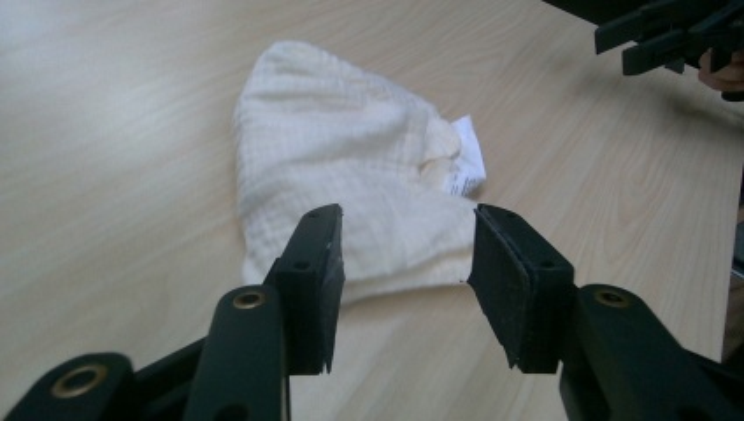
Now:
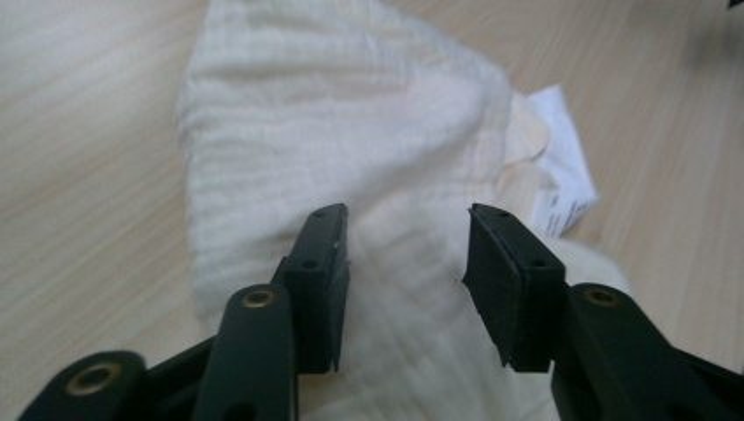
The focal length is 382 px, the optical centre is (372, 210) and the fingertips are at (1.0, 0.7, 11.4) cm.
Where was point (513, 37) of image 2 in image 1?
[452, 89]
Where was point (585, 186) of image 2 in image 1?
[483, 173]
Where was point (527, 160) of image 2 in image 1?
[445, 158]
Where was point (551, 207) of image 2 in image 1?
[453, 181]
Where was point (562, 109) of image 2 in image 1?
[471, 129]
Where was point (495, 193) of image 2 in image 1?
[420, 175]
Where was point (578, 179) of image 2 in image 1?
[477, 170]
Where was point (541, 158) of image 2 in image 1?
[456, 158]
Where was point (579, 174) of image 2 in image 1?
[479, 167]
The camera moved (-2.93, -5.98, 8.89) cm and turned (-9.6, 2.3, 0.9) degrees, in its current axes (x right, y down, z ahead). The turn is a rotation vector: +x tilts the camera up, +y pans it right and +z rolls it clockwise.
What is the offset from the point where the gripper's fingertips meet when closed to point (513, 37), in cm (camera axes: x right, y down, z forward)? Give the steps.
Match in image 1: (452, 89)
Lens distortion: small
Without the rotation = (452, 89) rotated by (9.6, -2.3, -0.9) degrees = (439, 14)
Disparity in x = 439 - 513 = -74 px
Pixels from centre = 439 - 372 = 67 px
Depth = (focal length * move right - pixels from centre * move ahead) / disparity = (382 * (-2.93) - 67 * 8.89) / (-74) = (-1119.26 - 595.63) / (-74) = -1714.89 / (-74) = 23.2 cm
Right of the camera = (x - centre x) * depth / focal length = (513 - 372) * 23.2 / 382 = 8.6 cm
Down from the camera = (y - centre y) * depth / focal length = (37 - 210) * 23.2 / 382 = -10.5 cm
Offset = (right, down, depth) - fingertips = (8.6, -10.5, 23.2) - (1.0, 0.7, 11.4) = (7.6, -11.2, 11.8) cm
Would the fingertips close on that exact spot? no
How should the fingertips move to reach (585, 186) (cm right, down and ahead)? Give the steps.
Match in image 1: (483, 173)
Lens distortion: small
Without the rotation = (483, 173) rotated by (9.6, -2.3, -0.9) degrees = (469, 106)
Disparity in x = 469 - 585 = -116 px
Pixels from centre = 469 - 372 = 97 px
Depth = (focal length * move right - pixels from centre * move ahead) / disparity = (382 * (-2.93) - 97 * 8.89) / (-116) = (-1119.26 - 862.33) / (-116) = -1981.59 / (-116) = 17.1 cm
Right of the camera = (x - centre x) * depth / focal length = (585 - 372) * 17.1 / 382 = 9.5 cm
Down from the camera = (y - centre y) * depth / focal length = (186 - 210) * 17.1 / 382 = -1.1 cm
Offset = (right, down, depth) - fingertips = (9.5, -1.1, 17.1) - (1.0, 0.7, 11.4) = (8.5, -1.8, 5.7) cm
Would the fingertips close on that exact spot? no
